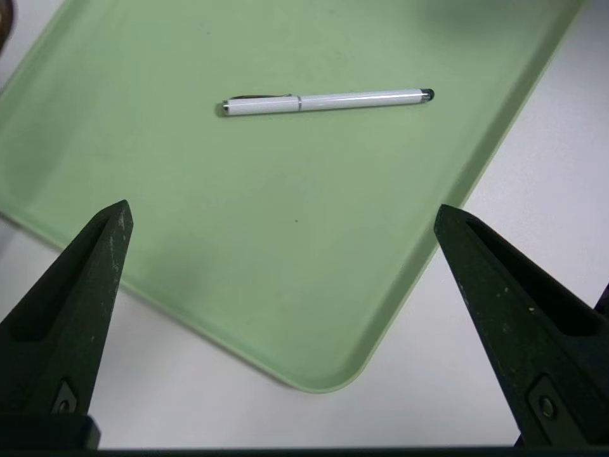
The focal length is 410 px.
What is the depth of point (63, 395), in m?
0.076
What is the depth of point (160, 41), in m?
0.245
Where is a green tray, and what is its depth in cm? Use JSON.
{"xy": [285, 202], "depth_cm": 25.9}
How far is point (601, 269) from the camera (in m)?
0.298
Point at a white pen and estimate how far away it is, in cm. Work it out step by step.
Location: (248, 103)
Edge pixels: (222, 106), (434, 94)
Span in the image = √((434 - 222)² + (106 - 94)²) = 212 px
Real span ≈ 13.9 cm
Depth = focal length · real span / span in the image = 410 · 13.9 / 212 = 26.9 cm
